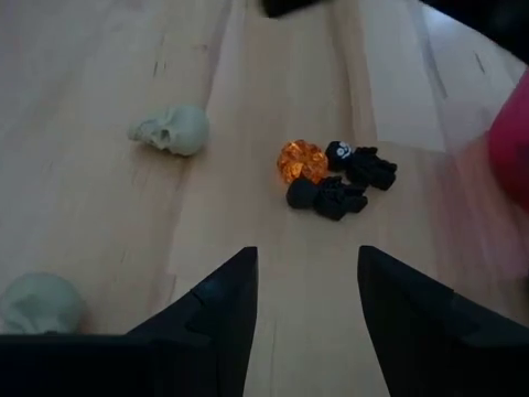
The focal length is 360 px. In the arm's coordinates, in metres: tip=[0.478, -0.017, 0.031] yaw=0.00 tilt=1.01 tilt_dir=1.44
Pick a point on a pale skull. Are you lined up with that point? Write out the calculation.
Pale skull: pixel (174, 131)
Going straight down, the gripper lands at: (282, 301)
Offset right in the picture ~ -0.050 m
Offset up in the picture ~ 0.063 m
Picture right, in the arm's axes = (cos(yaw), sin(yaw)) = (cos(0.00), sin(0.00)) = (1.000, 0.000)
Picture up, in the arm's axes = (-sin(yaw), cos(yaw)) = (0.000, 1.000)
Move = offset right * picture right + offset up * picture up = -0.050 * (1.000, 0.000) + 0.063 * (0.000, 1.000) = (-0.050, 0.063) m
Target = tip + move = (0.478, -0.017) + (-0.050, 0.063) = (0.428, 0.046) m
Distance to move = sqrt((-0.050)**2 + 0.063**2) = 0.080 m
Lined up (within 0.02 m)? 0.080 >= 0.02, so no
